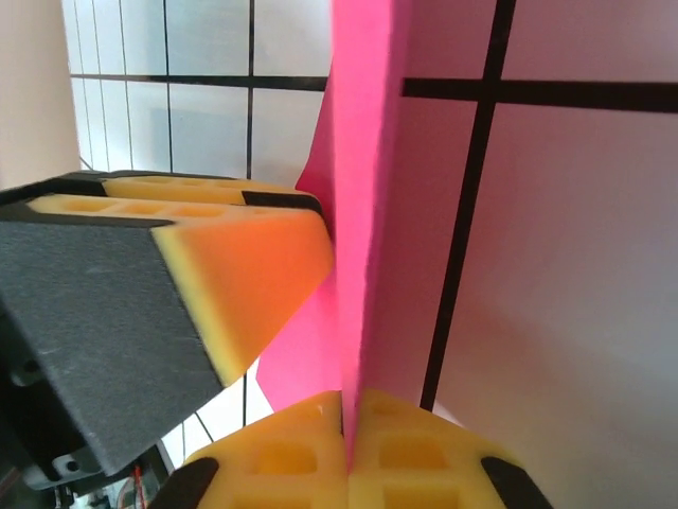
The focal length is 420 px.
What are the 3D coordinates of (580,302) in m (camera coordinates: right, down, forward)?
(0.041, 0.007, 0.070)

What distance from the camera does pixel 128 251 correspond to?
0.075m

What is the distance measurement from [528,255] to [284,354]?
101 millimetres

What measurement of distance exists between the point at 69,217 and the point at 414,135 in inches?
2.82

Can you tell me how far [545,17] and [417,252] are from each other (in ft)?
0.166

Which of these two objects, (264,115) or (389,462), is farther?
(264,115)

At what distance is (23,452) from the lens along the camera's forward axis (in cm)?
9.3

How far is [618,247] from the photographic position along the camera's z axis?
0.211ft

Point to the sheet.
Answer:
(366, 212)

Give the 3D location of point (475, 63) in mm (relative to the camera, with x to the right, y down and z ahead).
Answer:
(26, -37, 79)

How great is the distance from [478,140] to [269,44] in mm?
89

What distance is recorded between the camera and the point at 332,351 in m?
0.126

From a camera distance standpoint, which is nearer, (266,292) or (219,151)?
(266,292)

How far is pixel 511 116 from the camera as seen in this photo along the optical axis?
7.5 centimetres

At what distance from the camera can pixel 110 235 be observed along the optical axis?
0.244ft

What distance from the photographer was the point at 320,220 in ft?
0.333

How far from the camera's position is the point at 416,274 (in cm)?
9.9

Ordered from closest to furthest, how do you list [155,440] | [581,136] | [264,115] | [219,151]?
[581,136], [155,440], [264,115], [219,151]
